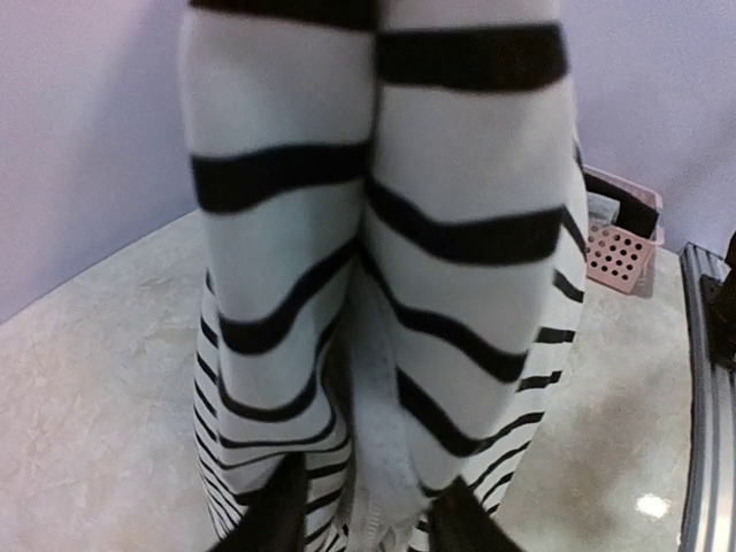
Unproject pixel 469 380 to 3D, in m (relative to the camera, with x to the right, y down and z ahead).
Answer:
(0.017, 0.018, 0.061)

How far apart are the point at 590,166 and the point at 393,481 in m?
0.678

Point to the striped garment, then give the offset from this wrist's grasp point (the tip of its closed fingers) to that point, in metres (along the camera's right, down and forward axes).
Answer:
[380,288], offset (0.002, -0.050, -0.028)

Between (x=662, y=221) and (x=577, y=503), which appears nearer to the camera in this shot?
(x=577, y=503)

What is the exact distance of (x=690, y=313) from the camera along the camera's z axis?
1.280ft

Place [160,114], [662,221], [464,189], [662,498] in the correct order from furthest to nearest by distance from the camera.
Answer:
[662,221] → [160,114] → [662,498] → [464,189]

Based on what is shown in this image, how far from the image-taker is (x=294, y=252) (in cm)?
5.8

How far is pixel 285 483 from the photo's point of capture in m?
0.074

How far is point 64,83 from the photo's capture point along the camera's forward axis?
344 millimetres

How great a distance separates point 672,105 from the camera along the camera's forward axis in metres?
0.446

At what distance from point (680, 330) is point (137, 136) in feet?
2.470

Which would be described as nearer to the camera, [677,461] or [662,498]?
[662,498]

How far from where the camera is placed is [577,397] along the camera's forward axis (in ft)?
0.999

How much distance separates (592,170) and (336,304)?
0.634 meters

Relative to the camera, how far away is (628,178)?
1.810ft

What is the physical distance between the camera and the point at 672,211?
1.735 feet

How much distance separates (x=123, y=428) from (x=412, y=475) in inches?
11.95

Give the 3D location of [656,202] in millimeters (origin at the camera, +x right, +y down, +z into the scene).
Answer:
(435, -100, 469)
